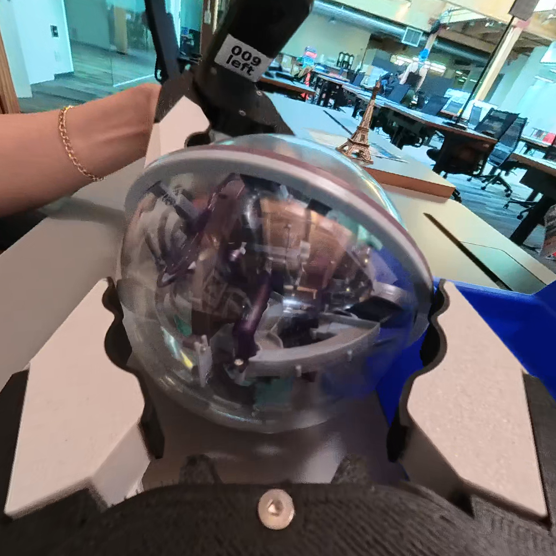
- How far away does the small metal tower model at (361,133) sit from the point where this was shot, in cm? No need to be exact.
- 80 cm
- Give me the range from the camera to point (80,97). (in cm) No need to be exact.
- 374 cm
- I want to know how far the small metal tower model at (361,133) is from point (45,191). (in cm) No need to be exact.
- 72 cm
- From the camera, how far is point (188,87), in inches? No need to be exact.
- 9 in
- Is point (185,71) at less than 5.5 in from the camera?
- No
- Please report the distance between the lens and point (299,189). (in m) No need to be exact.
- 0.11 m
